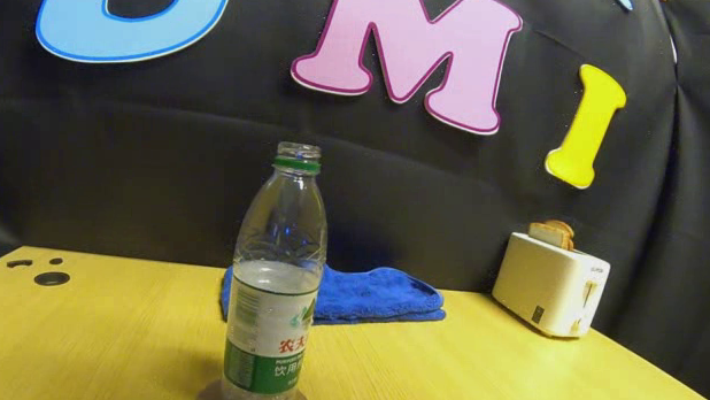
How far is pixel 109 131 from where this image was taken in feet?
0.632

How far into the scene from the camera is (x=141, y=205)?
0.217 metres

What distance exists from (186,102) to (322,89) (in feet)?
0.275

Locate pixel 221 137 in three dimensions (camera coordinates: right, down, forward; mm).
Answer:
(-81, -47, 218)

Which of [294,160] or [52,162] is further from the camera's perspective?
[52,162]

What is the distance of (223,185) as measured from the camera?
0.230 m

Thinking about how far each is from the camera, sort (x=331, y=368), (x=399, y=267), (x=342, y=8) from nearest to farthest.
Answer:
(x=331, y=368)
(x=342, y=8)
(x=399, y=267)

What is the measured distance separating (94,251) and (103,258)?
1.1 cm

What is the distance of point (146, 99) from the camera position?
19.4 cm

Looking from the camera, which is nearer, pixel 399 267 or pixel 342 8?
pixel 342 8

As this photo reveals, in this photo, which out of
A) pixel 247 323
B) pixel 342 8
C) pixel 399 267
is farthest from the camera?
pixel 399 267

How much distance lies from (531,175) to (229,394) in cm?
29.5

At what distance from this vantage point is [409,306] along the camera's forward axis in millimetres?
235

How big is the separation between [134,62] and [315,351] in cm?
21.9

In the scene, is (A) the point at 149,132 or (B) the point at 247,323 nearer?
(B) the point at 247,323

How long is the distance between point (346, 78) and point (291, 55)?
3.8cm

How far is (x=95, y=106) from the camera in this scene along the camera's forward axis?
184 millimetres

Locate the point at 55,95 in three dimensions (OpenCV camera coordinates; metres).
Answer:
(-0.182, -0.091, 0.171)

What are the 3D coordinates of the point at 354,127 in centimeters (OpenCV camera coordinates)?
(0.1, -5.5, 24.0)

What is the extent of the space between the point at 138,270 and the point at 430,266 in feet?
0.748

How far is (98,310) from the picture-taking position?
5.94 inches

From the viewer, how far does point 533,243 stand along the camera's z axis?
0.280m

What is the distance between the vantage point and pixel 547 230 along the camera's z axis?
0.284m
